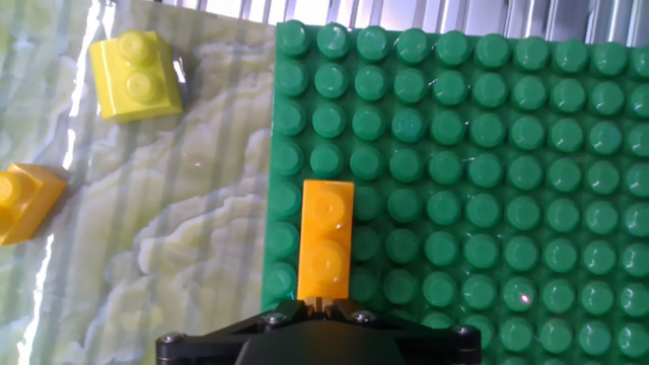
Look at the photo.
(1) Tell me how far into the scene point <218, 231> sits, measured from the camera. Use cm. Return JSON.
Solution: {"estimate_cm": 41.6}
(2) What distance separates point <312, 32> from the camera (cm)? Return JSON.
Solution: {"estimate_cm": 36.5}
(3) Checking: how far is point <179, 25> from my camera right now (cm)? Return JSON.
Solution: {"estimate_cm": 41.7}
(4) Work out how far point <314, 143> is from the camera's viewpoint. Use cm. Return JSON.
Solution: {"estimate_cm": 36.4}
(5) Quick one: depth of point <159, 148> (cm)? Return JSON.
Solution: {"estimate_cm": 41.6}
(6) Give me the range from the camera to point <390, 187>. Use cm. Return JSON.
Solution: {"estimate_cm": 36.5}
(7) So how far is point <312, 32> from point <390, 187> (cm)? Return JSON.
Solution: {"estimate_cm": 13.8}
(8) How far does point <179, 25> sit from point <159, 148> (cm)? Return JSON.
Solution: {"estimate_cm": 11.3}
